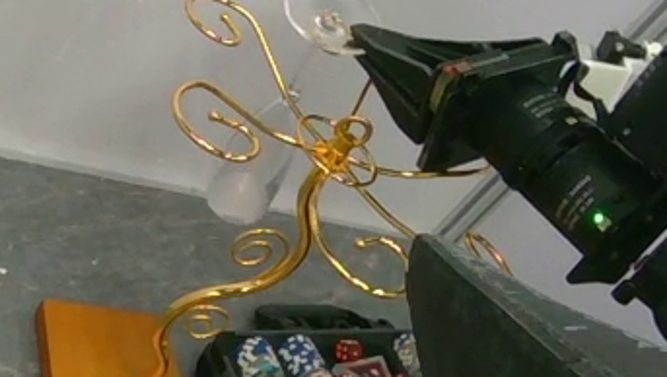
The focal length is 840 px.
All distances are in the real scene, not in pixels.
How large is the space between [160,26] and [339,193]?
1.215ft

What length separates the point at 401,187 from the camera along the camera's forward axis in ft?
3.72

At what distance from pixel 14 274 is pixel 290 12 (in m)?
0.35

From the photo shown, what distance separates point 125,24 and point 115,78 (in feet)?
0.22

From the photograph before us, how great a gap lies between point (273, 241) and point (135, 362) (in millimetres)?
307

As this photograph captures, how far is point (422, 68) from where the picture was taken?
1.704 ft

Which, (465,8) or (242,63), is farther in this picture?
(465,8)

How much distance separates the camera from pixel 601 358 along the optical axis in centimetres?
9.8

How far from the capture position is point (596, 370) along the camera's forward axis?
0.10m

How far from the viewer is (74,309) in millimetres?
693

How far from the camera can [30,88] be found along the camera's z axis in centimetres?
79.6

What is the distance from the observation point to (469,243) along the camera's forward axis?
3.925 ft

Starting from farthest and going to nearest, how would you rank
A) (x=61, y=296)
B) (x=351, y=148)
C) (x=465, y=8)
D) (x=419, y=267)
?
(x=465, y=8) → (x=61, y=296) → (x=351, y=148) → (x=419, y=267)

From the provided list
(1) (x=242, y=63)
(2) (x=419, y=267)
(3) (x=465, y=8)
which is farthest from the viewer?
(3) (x=465, y=8)

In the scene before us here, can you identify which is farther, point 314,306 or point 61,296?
point 314,306

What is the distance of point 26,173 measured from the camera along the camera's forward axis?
0.80 meters

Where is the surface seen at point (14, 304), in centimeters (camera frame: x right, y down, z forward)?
(-27.0, 9.9, 68.2)

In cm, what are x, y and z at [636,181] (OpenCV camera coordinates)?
(15.5, -0.4, 47.6)

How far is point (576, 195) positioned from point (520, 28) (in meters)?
0.56

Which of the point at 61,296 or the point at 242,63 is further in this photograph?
the point at 242,63

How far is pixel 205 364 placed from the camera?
2.406 feet

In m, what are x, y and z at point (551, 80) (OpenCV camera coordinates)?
(0.125, -0.065, 0.527)
